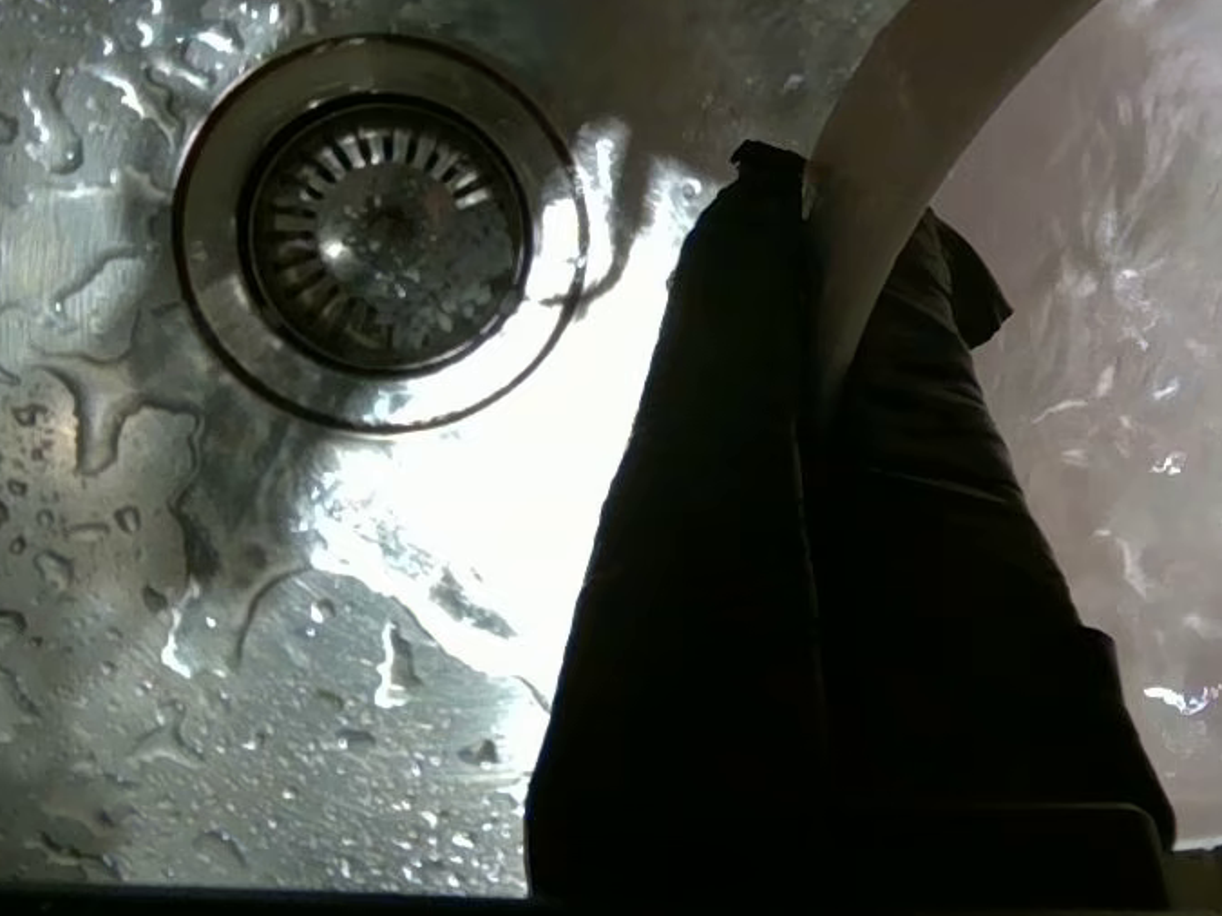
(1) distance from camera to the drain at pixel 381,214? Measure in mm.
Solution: 350 mm
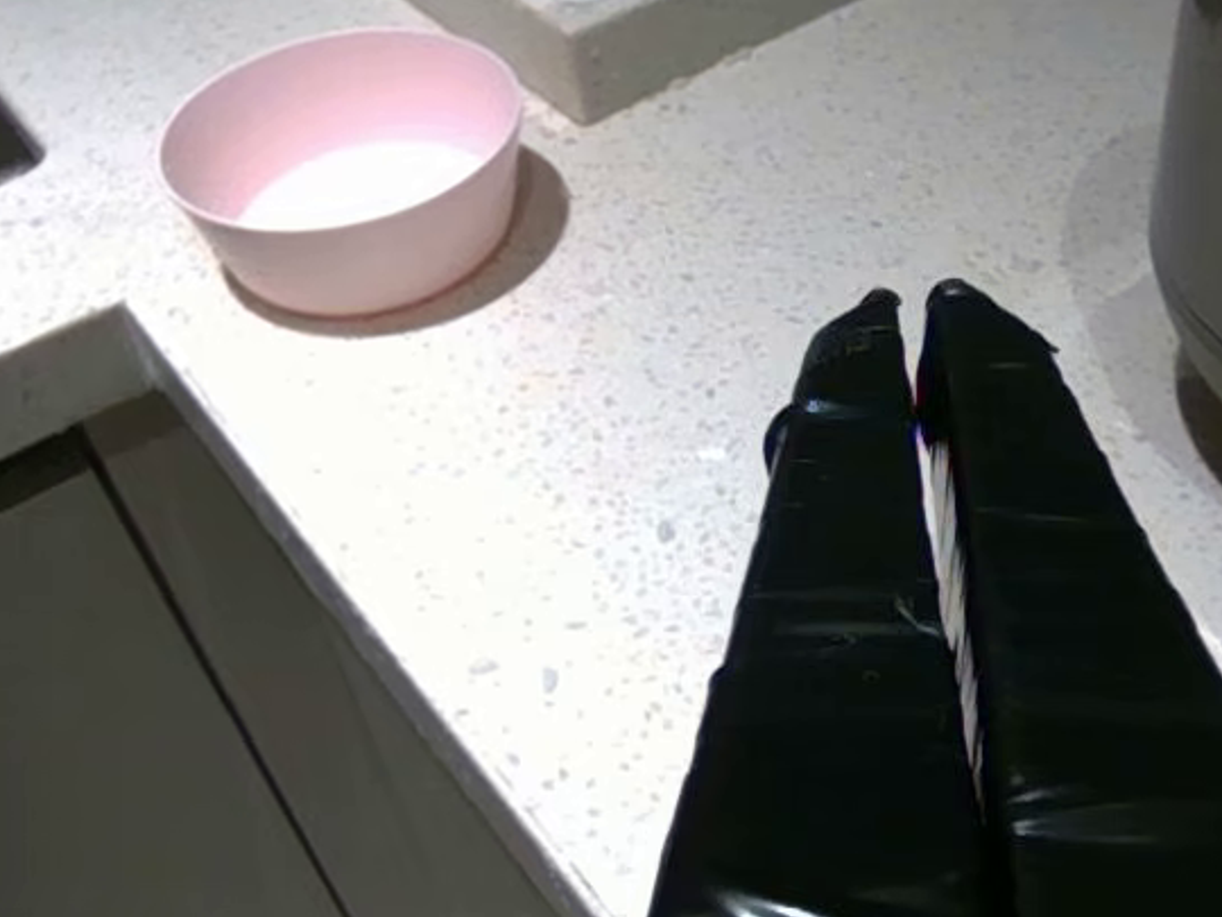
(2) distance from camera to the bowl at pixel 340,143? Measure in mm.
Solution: 548 mm
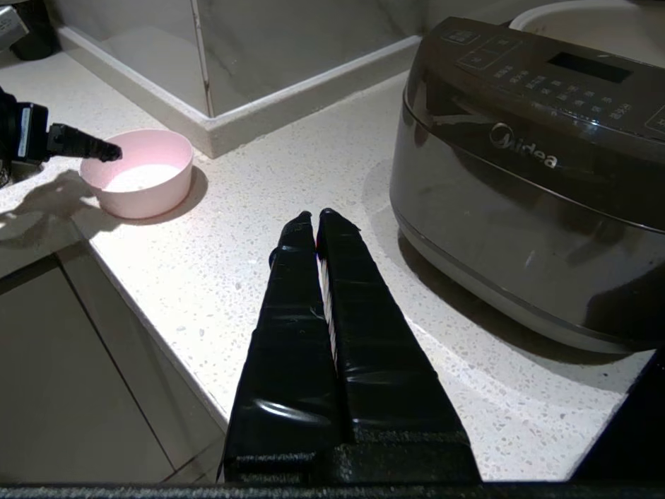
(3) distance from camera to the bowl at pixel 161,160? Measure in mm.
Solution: 548 mm
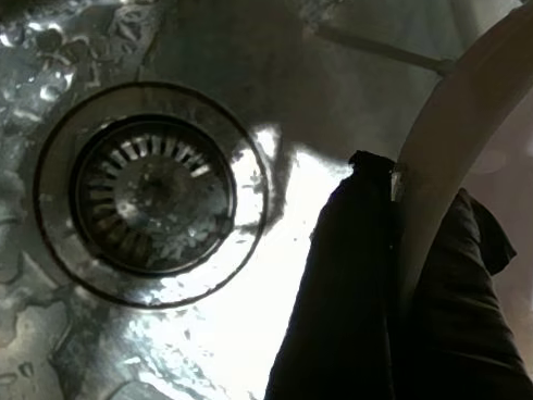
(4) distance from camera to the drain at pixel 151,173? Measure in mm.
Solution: 368 mm
